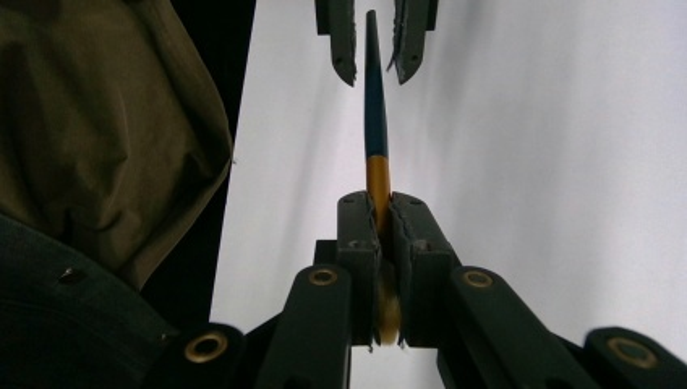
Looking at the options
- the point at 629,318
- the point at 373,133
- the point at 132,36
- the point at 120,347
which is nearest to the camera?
the point at 373,133

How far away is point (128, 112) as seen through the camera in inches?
11.48

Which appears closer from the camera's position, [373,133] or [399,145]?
[373,133]

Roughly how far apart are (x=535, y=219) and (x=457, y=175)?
0.05m

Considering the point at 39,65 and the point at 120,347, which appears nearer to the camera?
the point at 39,65

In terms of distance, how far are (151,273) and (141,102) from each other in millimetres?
148

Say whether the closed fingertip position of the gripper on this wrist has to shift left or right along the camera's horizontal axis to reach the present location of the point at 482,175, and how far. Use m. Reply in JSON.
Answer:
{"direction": "right", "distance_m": 0.076}

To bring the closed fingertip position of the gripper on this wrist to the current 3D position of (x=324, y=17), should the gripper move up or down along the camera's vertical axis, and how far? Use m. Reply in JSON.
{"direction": "up", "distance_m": 0.074}

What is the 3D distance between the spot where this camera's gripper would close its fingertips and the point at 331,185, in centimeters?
11.0

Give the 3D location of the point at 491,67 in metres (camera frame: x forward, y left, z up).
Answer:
(0.219, -0.093, 0.080)

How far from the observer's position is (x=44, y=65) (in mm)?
263

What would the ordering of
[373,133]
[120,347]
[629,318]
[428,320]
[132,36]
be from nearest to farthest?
[428,320], [373,133], [629,318], [132,36], [120,347]

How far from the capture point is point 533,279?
8.17 inches

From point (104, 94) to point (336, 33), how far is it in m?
0.25

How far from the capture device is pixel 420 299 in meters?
0.08

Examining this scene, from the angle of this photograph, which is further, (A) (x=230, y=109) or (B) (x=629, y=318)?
(A) (x=230, y=109)

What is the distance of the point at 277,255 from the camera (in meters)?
0.22

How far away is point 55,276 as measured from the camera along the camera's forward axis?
28.0 cm

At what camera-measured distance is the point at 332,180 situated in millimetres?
221

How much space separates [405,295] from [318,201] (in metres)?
0.15

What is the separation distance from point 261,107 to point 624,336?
0.21m

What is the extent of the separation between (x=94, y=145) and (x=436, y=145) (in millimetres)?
267

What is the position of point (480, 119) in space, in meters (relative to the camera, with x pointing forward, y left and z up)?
(0.217, -0.085, 0.047)

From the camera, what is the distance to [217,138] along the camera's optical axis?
1.061 feet

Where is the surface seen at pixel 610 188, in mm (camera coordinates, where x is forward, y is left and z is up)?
(209, -159, 3)

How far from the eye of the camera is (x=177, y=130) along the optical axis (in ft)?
1.00

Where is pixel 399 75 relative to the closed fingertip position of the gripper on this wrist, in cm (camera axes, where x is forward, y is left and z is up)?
(3.2, -1.4, 5.5)
